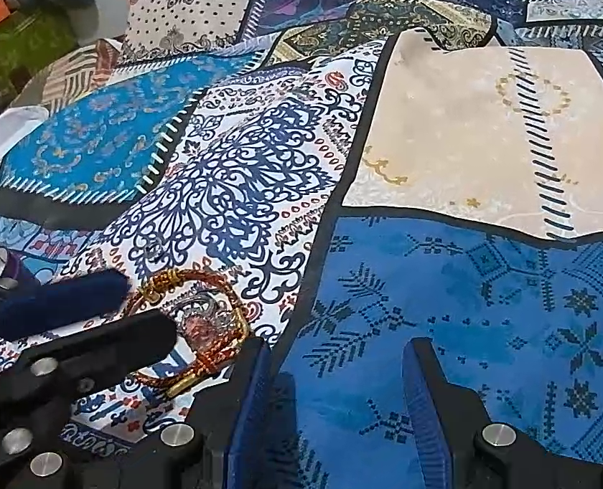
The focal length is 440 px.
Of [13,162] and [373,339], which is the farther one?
[13,162]

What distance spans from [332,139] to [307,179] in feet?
0.103

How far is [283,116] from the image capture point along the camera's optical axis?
0.795 ft

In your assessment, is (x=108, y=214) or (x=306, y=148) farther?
(x=108, y=214)

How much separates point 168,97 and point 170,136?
0.081 m

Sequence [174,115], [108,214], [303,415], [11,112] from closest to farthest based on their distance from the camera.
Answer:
1. [303,415]
2. [108,214]
3. [174,115]
4. [11,112]

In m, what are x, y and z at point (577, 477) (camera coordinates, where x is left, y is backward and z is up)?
(-0.050, -0.062, -0.044)

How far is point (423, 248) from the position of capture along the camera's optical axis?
0.555 feet

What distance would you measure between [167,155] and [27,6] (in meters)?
1.565

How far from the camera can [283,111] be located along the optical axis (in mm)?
245

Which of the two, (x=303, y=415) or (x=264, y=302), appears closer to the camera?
(x=303, y=415)

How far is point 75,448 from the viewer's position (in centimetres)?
12.5

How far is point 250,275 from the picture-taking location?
7.16 inches

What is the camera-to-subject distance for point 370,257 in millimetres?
171

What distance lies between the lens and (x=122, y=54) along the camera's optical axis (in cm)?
63.5

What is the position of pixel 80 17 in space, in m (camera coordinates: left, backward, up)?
(0.960, -1.542, 0.958)

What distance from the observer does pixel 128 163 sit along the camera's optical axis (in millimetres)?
332

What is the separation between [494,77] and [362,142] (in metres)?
0.130

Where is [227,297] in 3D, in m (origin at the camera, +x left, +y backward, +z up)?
(0.030, -0.176, -0.021)

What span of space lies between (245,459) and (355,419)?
4.7 centimetres

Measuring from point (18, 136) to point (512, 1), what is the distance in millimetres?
1001

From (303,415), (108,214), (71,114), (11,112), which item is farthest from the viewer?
(11,112)

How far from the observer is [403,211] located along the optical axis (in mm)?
188
